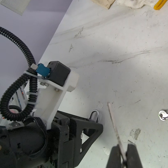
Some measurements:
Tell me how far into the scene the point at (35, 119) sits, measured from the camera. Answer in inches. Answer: 8.8 inches
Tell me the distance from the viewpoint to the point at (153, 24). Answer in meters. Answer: 0.253 meters
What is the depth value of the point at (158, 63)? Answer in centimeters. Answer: 22.5 centimeters
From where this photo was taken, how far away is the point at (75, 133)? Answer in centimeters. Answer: 22.2 centimeters
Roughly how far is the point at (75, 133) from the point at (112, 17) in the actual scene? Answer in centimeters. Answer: 28.9 centimeters
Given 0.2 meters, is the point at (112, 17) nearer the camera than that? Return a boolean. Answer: false
